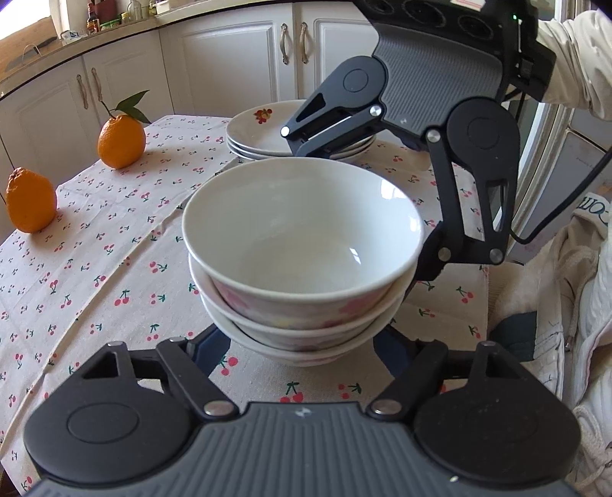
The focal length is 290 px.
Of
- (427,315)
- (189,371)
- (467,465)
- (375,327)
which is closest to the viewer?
(467,465)

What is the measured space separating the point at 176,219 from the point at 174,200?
3.8 centimetres

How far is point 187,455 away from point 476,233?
0.288m

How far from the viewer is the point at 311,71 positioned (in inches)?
30.52

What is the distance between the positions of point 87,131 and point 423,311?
3.822 ft

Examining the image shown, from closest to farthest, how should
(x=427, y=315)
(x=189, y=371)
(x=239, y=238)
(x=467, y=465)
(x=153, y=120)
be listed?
1. (x=467, y=465)
2. (x=189, y=371)
3. (x=239, y=238)
4. (x=427, y=315)
5. (x=153, y=120)

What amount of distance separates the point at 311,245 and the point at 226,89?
1043 millimetres

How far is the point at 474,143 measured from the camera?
0.391ft

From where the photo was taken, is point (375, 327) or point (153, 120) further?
point (153, 120)

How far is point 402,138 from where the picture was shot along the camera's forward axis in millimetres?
157

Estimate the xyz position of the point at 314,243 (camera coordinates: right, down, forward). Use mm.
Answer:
(6, -8, 169)

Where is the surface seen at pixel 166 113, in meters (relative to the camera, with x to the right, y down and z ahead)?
(-0.625, -0.654, 1.074)

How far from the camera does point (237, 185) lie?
152mm

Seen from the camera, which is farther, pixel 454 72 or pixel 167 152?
pixel 167 152

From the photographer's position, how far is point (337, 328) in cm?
9.5

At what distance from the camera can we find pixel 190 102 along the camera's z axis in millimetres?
1048

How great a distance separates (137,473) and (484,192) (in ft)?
0.530

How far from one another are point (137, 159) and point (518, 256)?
1.207 meters

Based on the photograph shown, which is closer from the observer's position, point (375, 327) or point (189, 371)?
point (189, 371)

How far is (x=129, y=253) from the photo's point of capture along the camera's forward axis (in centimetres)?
23.6

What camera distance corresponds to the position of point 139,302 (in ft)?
0.657

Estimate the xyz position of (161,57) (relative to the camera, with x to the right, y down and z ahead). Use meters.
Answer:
(-0.613, -0.860, 0.891)

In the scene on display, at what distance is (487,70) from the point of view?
0.337 feet
